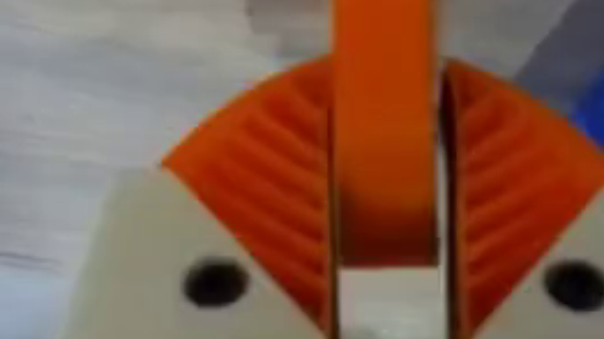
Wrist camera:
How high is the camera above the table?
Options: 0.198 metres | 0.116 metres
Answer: 0.198 metres
